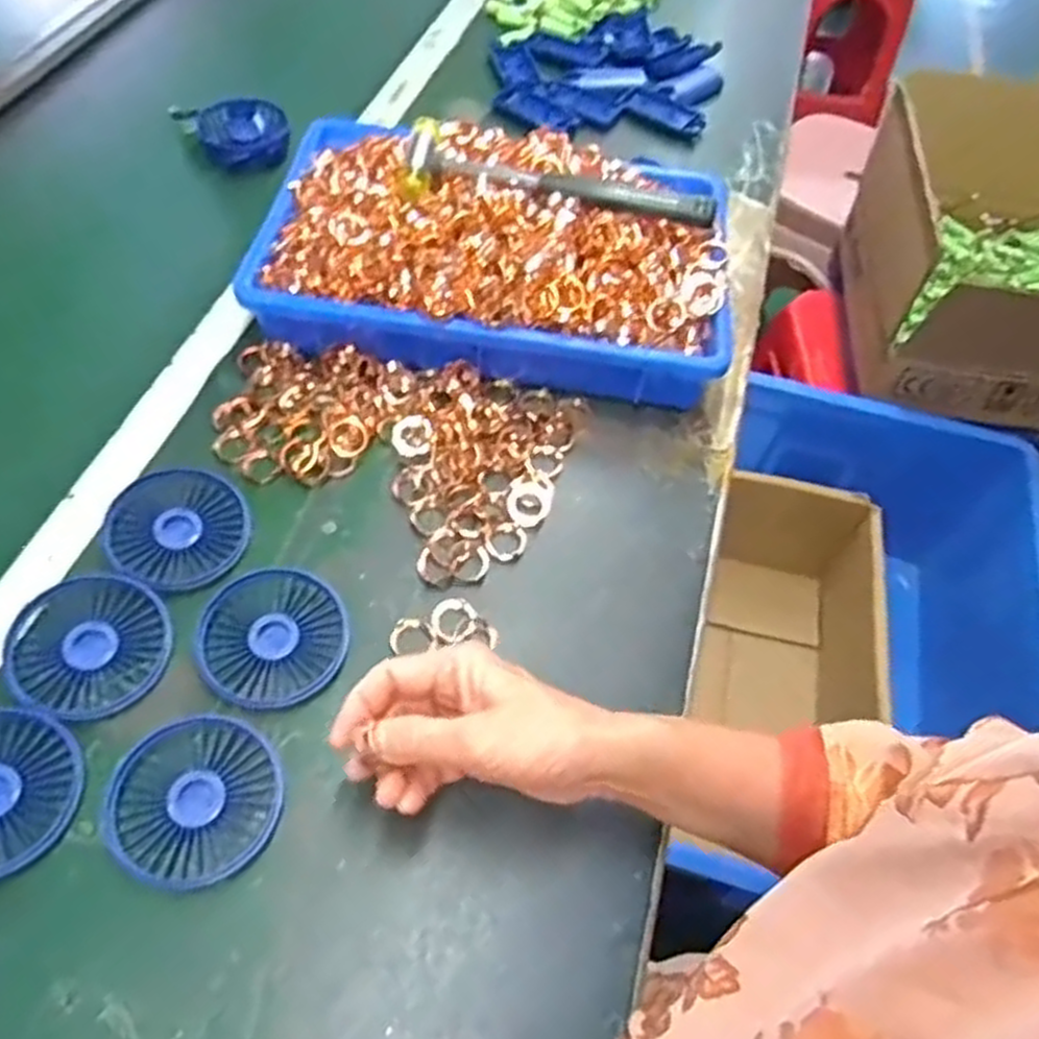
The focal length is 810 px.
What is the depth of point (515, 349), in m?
0.60
